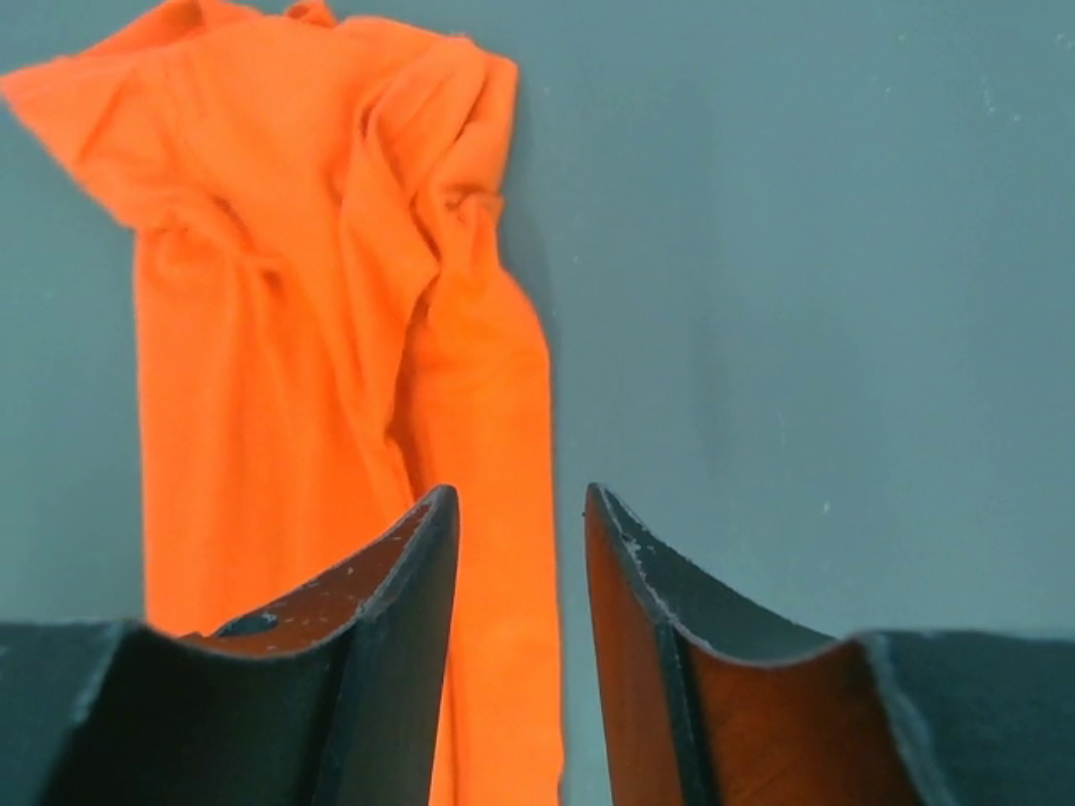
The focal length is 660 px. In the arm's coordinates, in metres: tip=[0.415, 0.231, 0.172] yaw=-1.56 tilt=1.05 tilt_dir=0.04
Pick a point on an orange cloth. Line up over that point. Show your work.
Orange cloth: at (345, 360)
Going straight down, the gripper lands at: (541, 511)
Offset right in the picture: about -0.085 m
Offset up in the picture: about 0.065 m
Picture right, in the arm's axes = (cos(yaw), sin(yaw)) = (cos(-1.56), sin(-1.56)) = (0.011, -1.000)
Picture up, in the arm's axes = (-sin(yaw), cos(yaw)) = (1.000, 0.011)
Move = offset right * picture right + offset up * picture up = -0.085 * (0.011, -1.000) + 0.065 * (1.000, 0.011) = (0.064, 0.086) m
Target = tip + move = (0.415, 0.231) + (0.064, 0.086) = (0.479, 0.317) m
Distance to move = sqrt(0.064^2 + 0.086^2) = 0.107 m
Lined up to begin with (within 0.02 m)? 0.107 >= 0.02, so no
